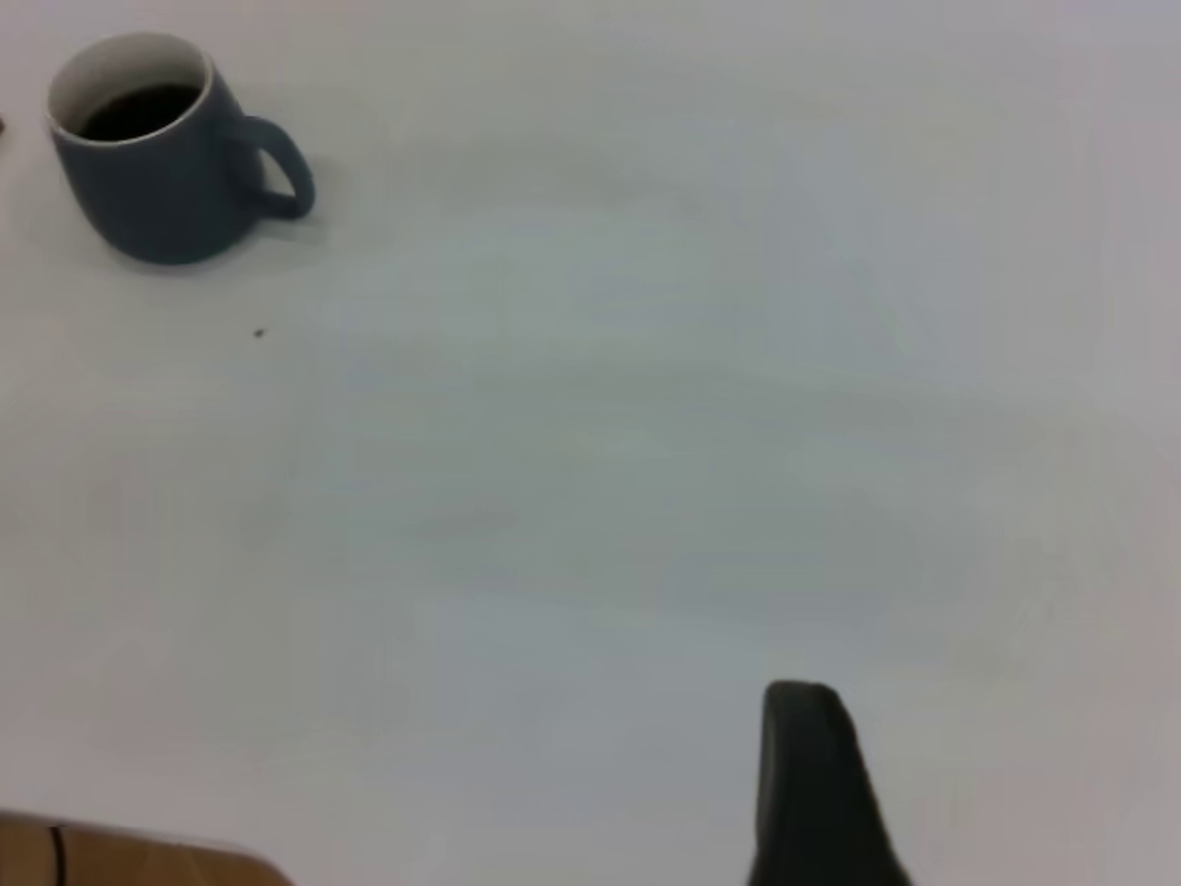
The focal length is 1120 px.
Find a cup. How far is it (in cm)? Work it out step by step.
Position in the image: (159, 187)
Edges: (70, 187), (242, 111)
Size in the image = √((242 − 70)² + (187 − 111)²) = 188 px
True size ≈ 9.0 cm
Distance from the camera = focal length × true size ÷ size in the image = 1120 × 9.0 ÷ 188 = 53.6 cm
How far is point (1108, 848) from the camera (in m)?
0.45
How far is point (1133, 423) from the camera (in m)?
0.54
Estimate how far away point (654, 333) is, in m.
0.56
